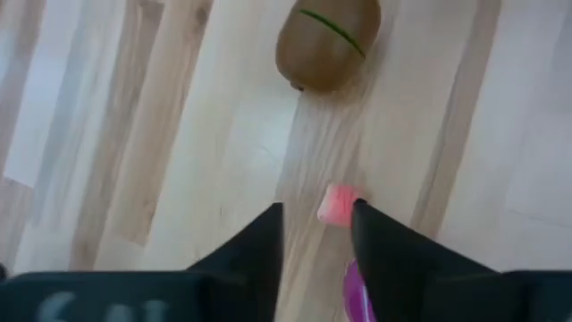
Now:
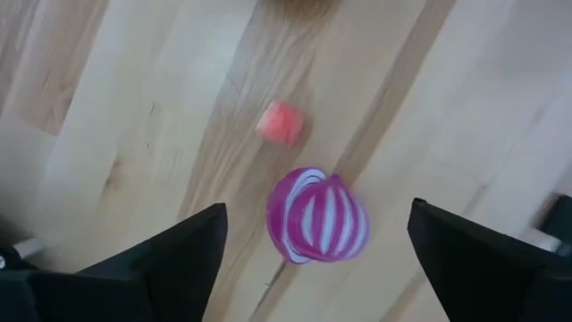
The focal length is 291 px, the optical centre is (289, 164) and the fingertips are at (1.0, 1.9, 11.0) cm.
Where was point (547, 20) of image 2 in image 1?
out of view
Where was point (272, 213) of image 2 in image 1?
[350, 302]
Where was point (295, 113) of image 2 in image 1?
[353, 194]
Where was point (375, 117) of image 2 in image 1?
[437, 181]
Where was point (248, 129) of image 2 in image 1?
[310, 214]
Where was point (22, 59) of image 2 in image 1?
[117, 187]
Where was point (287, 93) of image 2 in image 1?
[341, 175]
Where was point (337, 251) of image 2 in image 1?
out of view
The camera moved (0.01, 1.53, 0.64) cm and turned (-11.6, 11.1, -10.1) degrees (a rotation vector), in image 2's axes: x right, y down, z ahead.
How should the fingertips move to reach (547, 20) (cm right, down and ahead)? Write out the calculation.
Same point in image 1: out of view, so can't triangulate
Estimated depth ≈ 16.1 cm
Right of the camera ≈ 14.5 cm
Down from the camera ≈ -8.1 cm
Offset = (right, down, depth) − fingertips = (14.5, -8.1, 16.1) − (1.0, 1.9, 11.0) = (13.5, -10.0, 5.1) cm
Between the fingers? no
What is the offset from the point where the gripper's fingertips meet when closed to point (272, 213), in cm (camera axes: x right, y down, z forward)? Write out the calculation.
Same point in image 1: (350, 302)
Lens distortion: small
With the camera's turn undone = (350, 302) rotated by (11.6, -11.1, 10.1) degrees = (273, 237)
Parallax in y = 237 − 213 = 24 px
Pixels from centre = 237 − 164 = 73 px
Depth = (focal length × move down − pixels from centre × move ahead) ÷ parallax = (291 × 1.53 − 73 × 0.64) ÷ 24 = (445.23 − 46.72) ÷ 24 = 398.51 ÷ 24 = 16.6 cm
Right of the camera = (x − centre x) × depth ÷ focal length = (272 − 289) × 16.6 ÷ 291 = -1.0 cm
Down from the camera = (y − centre y) × depth ÷ focal length = (213 − 164) × 16.6 ÷ 291 = 2.8 cm
Offset = (right, down, depth) − fingertips = (-1.0, 2.8, 16.6) − (1.0, 1.9, 11.0) = (-2.0, 0.9, 5.6) cm
Between the fingers? no
